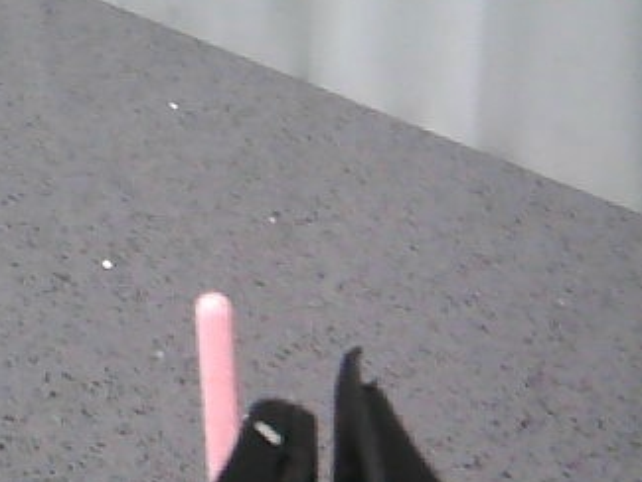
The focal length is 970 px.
Measured from the camera, the surface at [143, 475] is 41.3 centimeters away.
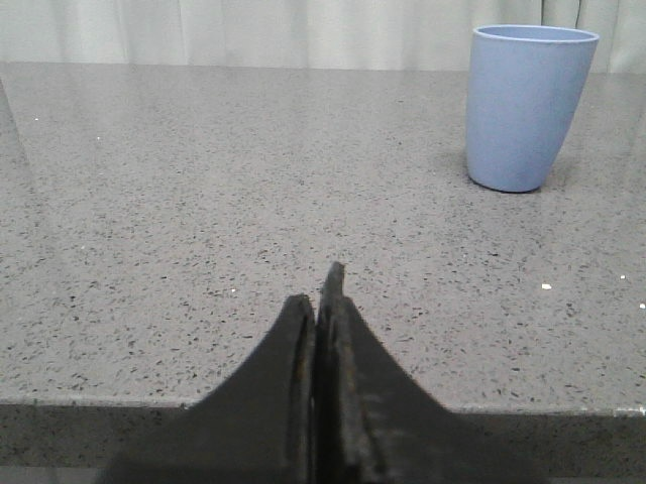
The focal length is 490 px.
Measured from the camera, the surface at [219, 225] is 31.0 centimeters away.
